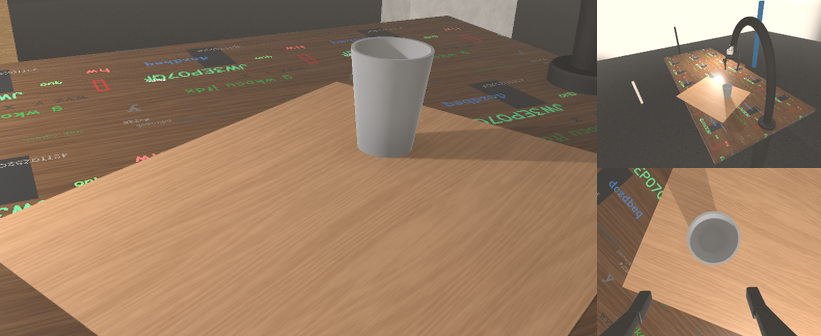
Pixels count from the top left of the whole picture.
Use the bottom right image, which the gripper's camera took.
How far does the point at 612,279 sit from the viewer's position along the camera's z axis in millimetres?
317

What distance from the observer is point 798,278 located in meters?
0.328

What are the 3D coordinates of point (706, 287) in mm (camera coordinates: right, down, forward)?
(-5, 67, 323)

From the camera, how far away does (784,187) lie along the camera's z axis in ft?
1.056

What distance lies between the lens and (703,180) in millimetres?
316

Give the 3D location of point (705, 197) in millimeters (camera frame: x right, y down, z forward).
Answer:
(-7, -99, 318)

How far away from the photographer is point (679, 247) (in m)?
0.319

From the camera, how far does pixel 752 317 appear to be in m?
0.327

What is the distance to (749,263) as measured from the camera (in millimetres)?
324

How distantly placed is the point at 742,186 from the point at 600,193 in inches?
10.11

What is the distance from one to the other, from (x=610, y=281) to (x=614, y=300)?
0.034 metres

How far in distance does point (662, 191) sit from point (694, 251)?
14.9 cm

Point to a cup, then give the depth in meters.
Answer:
(713, 238), 0.316 meters

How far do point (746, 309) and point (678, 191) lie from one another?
0.826 feet

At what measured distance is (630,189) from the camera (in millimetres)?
313
